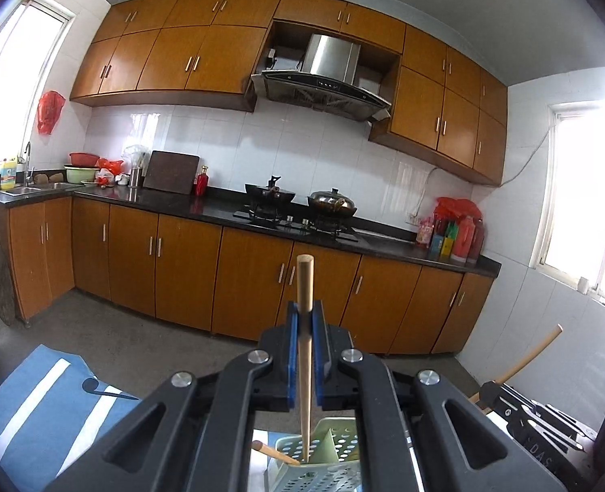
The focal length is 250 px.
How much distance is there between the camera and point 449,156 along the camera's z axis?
4.627ft

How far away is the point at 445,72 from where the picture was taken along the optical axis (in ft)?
4.077

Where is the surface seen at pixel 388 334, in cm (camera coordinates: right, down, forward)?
(55.1, 56.7, 146.6)

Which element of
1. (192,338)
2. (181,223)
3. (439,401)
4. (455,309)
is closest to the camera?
(439,401)

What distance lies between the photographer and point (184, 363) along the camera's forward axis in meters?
1.103

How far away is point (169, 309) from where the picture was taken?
4.296 feet

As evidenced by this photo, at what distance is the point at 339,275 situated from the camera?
1.329m

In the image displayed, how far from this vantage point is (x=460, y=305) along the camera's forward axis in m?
1.459

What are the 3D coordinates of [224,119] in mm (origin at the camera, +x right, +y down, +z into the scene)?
(-569, -925, 1584)

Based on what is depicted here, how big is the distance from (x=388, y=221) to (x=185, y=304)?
1555mm

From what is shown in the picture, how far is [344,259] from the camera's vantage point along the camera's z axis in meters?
1.307

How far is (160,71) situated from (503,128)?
259.5 cm

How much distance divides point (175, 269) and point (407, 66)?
192.3 cm

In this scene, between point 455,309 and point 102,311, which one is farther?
point 455,309

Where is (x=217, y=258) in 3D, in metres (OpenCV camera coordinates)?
(-0.444, 0.066, 1.249)

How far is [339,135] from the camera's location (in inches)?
66.04

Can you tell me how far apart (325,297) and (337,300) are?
0.075 m

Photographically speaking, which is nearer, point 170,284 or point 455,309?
point 170,284

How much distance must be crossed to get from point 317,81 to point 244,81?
42.8 centimetres

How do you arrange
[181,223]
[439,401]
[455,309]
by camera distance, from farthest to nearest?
[455,309] > [181,223] > [439,401]

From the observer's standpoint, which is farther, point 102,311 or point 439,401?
point 102,311

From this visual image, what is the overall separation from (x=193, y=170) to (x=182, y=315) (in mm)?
995

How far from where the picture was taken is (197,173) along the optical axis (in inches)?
65.11
